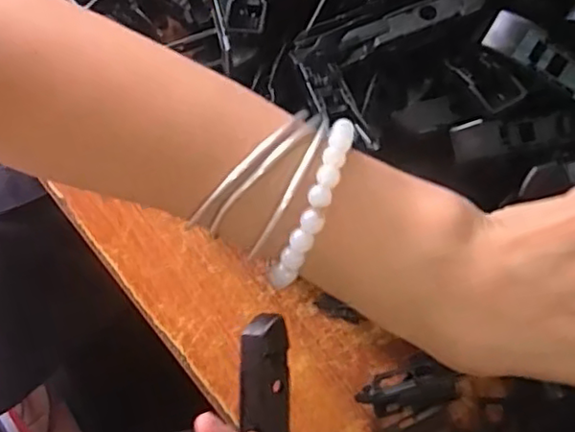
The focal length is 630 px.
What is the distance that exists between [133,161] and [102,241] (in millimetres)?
138

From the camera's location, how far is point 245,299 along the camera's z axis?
0.318 m

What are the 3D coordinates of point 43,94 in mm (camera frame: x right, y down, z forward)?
(-73, -36, 189)

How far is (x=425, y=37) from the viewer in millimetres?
270

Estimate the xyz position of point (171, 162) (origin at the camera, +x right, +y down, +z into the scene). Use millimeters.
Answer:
(-36, -17, 196)

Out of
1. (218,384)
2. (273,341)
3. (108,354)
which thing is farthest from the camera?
(108,354)

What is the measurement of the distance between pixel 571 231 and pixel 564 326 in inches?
1.26

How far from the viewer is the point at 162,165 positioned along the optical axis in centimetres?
19.7

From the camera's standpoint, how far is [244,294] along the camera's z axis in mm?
319

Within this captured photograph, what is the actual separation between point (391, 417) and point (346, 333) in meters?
0.046

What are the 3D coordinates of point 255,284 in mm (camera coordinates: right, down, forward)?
(-16, 35, 320)

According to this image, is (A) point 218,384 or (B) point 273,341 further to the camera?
(A) point 218,384

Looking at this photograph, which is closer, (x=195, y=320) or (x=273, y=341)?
(x=273, y=341)

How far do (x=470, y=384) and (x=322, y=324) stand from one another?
7.9 centimetres

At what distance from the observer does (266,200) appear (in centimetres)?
20.4

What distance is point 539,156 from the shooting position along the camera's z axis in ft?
0.866

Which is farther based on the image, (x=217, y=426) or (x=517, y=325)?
(x=217, y=426)

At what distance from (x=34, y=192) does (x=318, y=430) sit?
0.954 feet

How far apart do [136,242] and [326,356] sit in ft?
0.370

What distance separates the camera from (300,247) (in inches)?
8.03

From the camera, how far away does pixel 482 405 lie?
0.309 m

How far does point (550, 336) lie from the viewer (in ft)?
0.695

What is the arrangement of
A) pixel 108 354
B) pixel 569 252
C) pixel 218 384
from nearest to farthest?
pixel 569 252 → pixel 218 384 → pixel 108 354
